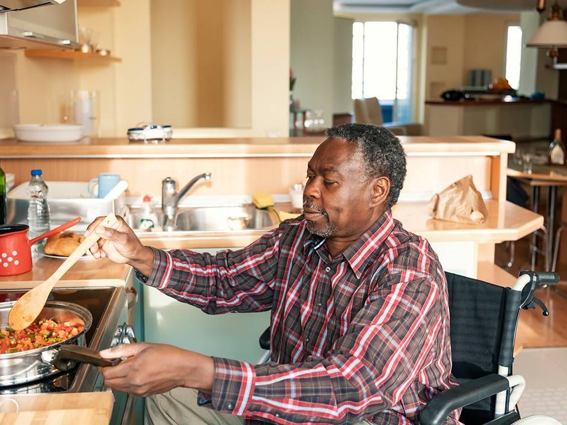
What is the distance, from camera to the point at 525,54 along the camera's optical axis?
11.7 meters

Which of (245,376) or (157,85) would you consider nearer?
(245,376)

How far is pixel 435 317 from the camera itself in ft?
4.80

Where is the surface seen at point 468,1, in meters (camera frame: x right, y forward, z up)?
(1.80, 7.18, 2.05)

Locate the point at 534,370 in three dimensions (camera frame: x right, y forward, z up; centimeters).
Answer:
(123, 362, -77)

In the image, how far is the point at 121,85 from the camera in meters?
4.92

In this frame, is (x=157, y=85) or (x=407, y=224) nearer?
(x=407, y=224)

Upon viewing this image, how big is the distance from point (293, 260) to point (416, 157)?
1.65m

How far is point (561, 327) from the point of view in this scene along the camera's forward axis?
423 centimetres

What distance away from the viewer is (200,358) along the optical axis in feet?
4.11

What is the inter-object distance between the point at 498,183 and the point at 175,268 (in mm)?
1925

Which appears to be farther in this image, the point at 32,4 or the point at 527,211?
the point at 527,211

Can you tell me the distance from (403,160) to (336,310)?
37 centimetres

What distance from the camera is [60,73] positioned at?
4.46 metres

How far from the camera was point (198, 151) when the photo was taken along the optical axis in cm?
313

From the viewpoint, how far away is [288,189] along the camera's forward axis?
10.7 feet

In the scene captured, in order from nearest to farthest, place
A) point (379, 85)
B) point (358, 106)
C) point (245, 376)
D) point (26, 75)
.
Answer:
point (245, 376), point (26, 75), point (358, 106), point (379, 85)

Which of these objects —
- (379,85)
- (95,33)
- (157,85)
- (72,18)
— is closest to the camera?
(72,18)

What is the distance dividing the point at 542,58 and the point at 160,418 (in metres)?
9.64

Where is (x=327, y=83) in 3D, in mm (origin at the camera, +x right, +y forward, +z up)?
(416, 7002, 1220)

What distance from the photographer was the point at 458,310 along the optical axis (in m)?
1.86

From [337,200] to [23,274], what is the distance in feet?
3.22

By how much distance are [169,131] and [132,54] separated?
180 centimetres
